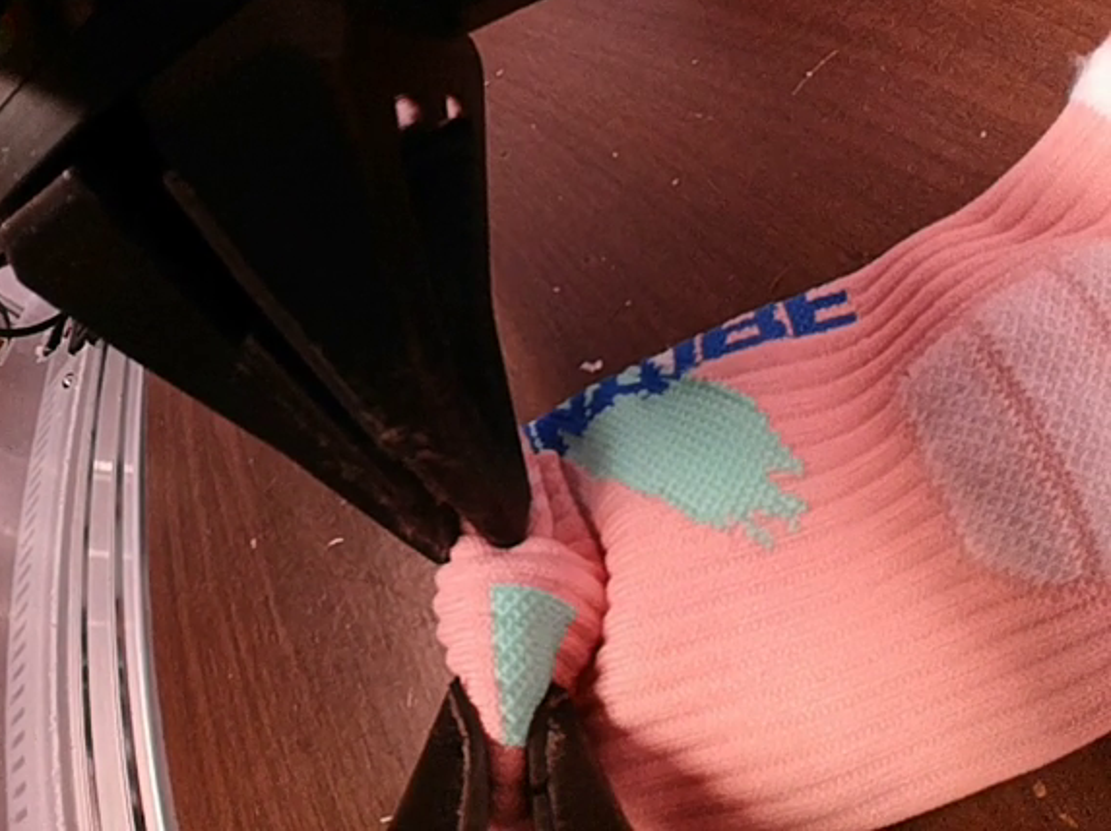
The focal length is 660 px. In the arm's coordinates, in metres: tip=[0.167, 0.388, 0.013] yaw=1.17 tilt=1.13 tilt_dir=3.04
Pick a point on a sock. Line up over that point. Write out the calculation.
Sock: pixel (807, 578)
Going straight down, the gripper lands at: (541, 717)
Gap right in the image: about 0.047 m
Gap up in the image: about 0.011 m
Image right, in the arm's axes = (cos(yaw), sin(yaw)) = (cos(1.17), sin(1.17)) = (0.390, 0.921)
Image up, in the arm's axes = (-sin(yaw), cos(yaw)) = (-0.921, 0.390)
Move = gap right * image right + gap up * image up = 0.047 * (0.390, 0.921) + 0.011 * (-0.921, 0.390) = (0.008, 0.048) m
New position = tip + move = (0.167, 0.388) + (0.008, 0.048) = (0.175, 0.436) m
Length of the move = sqrt(0.008^2 + 0.048^2) = 0.049 m
Lined up before moving (within 0.02 m)? 0.049 >= 0.02, so no
